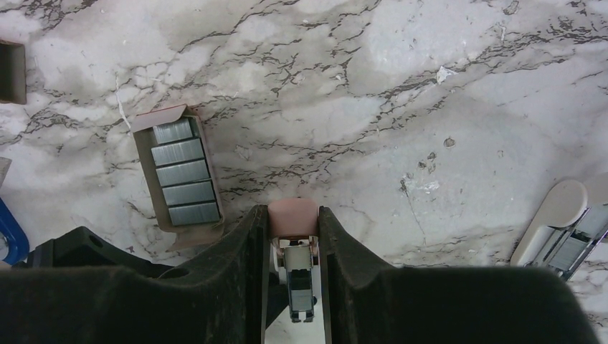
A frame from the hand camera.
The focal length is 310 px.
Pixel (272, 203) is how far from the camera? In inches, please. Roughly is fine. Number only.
5
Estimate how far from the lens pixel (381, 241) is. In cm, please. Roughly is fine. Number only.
19
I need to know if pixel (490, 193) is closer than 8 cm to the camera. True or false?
False
